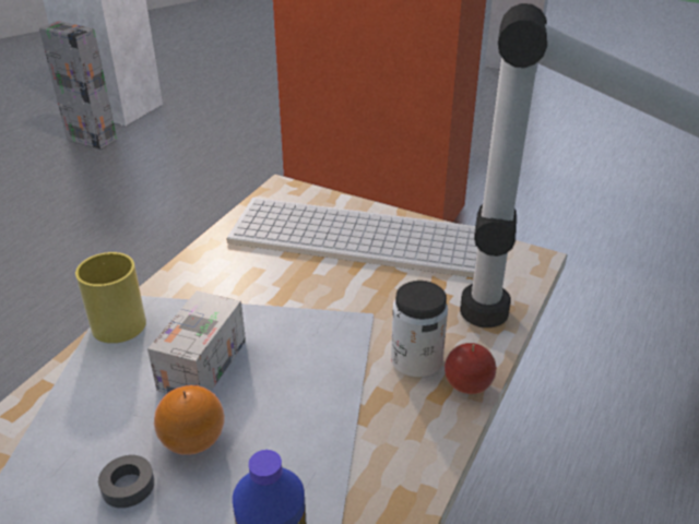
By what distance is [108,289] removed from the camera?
996 millimetres

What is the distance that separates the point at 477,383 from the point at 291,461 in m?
0.249

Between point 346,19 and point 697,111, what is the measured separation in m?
1.505

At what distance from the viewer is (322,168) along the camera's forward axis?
2515mm

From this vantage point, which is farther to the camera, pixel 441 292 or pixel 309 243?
pixel 309 243

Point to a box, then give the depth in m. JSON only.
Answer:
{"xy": [198, 343], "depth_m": 0.940}

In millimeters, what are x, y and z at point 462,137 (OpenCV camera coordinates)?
(355, -393, 2342)

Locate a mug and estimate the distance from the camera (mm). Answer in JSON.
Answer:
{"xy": [111, 300], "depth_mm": 1008}

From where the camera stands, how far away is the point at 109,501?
0.834m

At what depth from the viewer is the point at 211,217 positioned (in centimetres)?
254.4

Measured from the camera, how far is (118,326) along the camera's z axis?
3.396 ft

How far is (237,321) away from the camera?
1010 millimetres

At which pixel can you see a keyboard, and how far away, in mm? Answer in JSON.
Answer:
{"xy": [357, 236], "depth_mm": 1234}

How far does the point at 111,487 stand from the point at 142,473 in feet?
0.113

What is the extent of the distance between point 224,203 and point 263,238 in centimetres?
142.3

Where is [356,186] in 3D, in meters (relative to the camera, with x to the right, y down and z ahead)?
(0.024, -0.251, 2.487)

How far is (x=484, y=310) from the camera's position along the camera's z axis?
1.055 m

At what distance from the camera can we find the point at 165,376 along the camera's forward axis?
3.125 feet

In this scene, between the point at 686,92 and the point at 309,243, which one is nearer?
the point at 686,92
